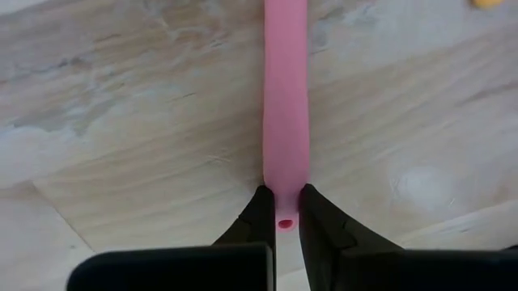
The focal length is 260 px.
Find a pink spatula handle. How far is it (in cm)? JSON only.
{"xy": [285, 106], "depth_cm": 9.2}
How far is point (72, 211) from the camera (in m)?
0.107
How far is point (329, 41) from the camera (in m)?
0.094
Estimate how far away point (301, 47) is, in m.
0.089
